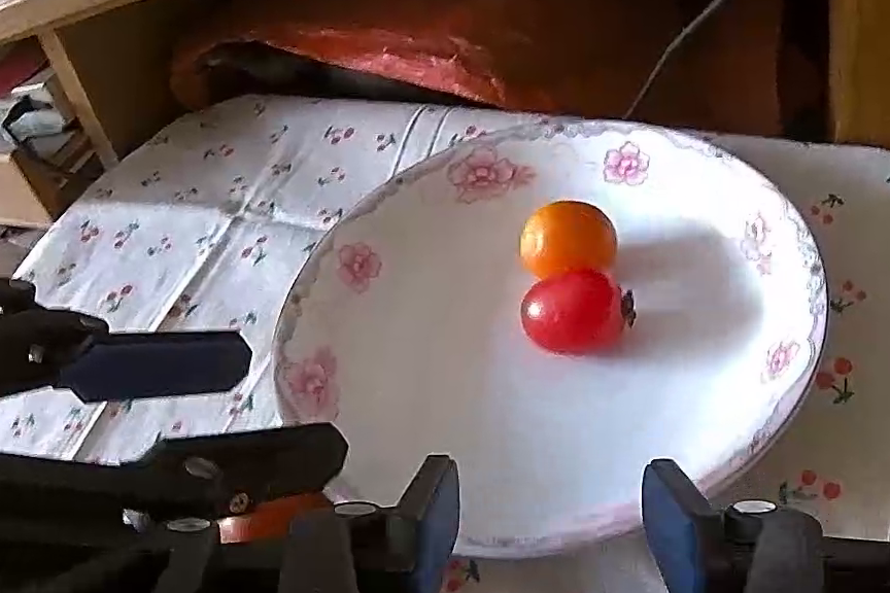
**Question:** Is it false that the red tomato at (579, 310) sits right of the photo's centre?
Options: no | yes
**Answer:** no

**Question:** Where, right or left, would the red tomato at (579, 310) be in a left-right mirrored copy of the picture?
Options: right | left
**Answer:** left

